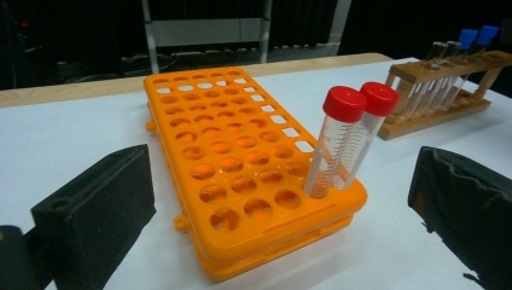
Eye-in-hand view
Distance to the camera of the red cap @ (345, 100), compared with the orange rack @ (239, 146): closer.
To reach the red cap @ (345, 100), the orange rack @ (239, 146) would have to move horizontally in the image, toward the right.
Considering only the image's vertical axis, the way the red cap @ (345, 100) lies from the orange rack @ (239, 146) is up.
